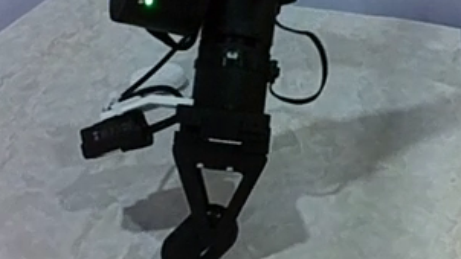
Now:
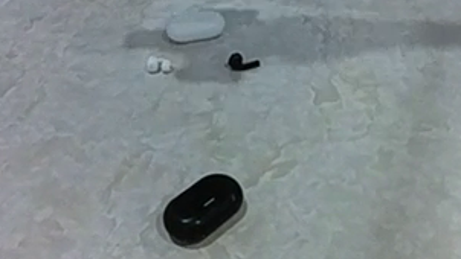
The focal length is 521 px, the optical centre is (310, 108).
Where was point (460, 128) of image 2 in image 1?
[416, 165]
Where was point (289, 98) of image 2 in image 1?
hidden
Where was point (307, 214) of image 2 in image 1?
[267, 256]
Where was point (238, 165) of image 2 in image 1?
hidden
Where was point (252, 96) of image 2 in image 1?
hidden
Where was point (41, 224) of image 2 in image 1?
out of view
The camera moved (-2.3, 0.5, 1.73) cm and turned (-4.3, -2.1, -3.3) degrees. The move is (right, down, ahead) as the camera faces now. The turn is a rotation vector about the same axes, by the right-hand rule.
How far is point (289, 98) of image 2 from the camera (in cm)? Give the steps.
Same point in image 1: hidden, so can't triangulate
Depth: about 50.5 cm
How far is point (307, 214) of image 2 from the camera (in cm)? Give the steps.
Same point in image 1: (267, 256)
Lens distortion: too large to triangulate
Depth: about 39.6 cm
